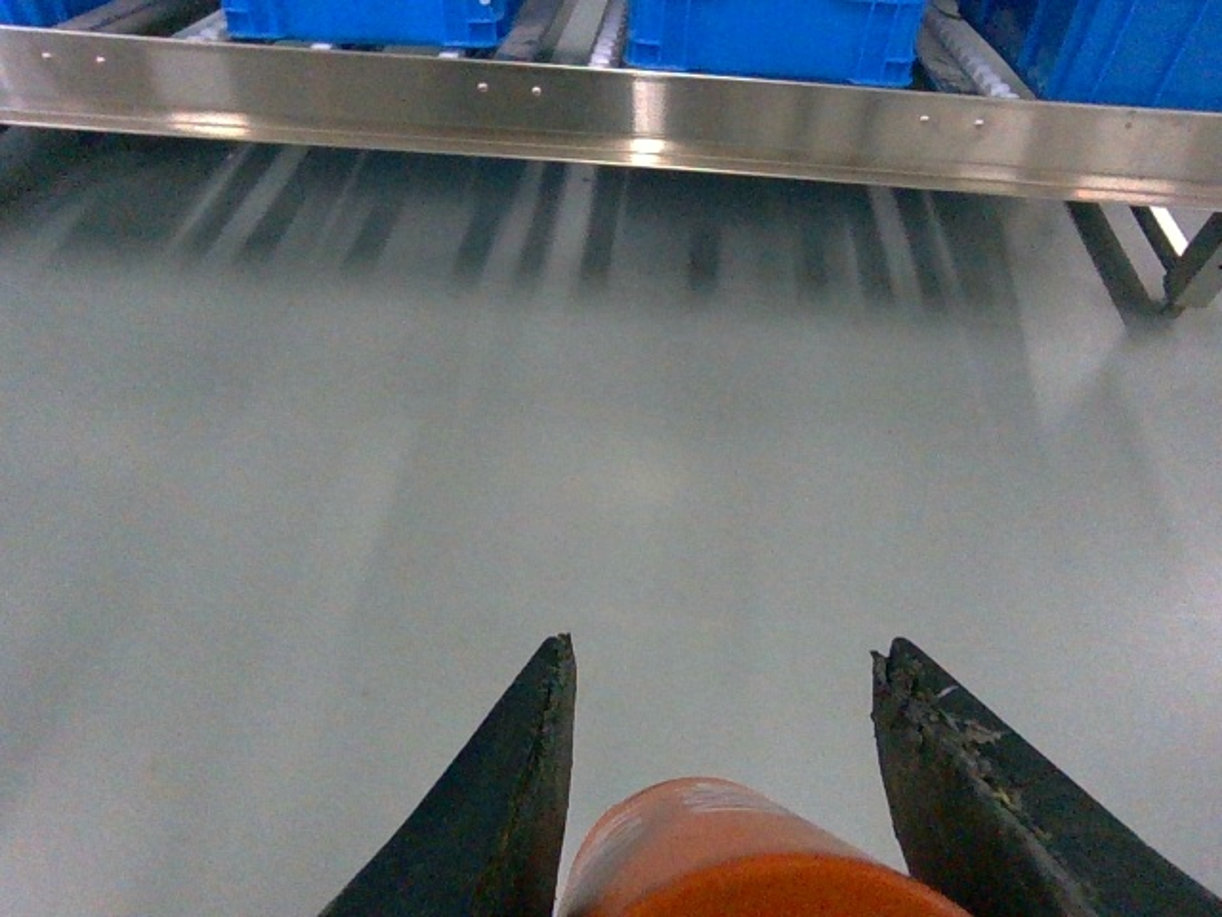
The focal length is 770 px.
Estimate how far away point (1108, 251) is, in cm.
126.1
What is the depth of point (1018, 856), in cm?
6.5
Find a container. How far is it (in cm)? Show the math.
Location: (860, 42)
Opposite edges: (627, 42), (913, 42)
Size in the image = 913 - 627 = 286 px
Physical size ~ 30.6 cm
Distance = focal length * physical size / size in the image = 770 * 30.6 / 286 = 82.4 cm
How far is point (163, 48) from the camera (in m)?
0.812
